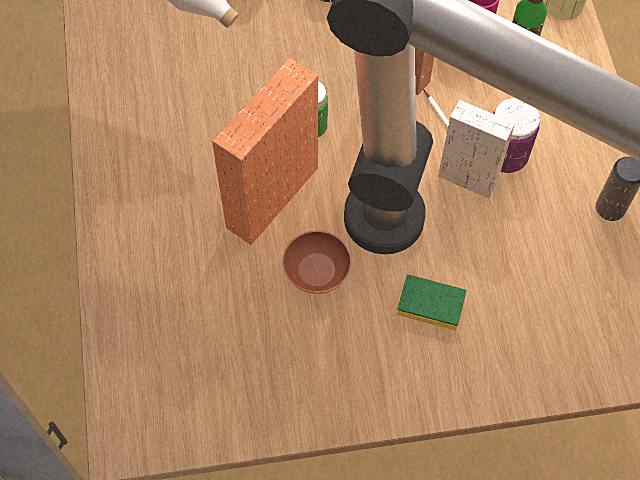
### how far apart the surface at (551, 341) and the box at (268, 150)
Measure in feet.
around 1.8 ft

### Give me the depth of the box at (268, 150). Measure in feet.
around 5.4 ft

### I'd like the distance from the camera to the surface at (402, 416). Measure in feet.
around 5.5 ft

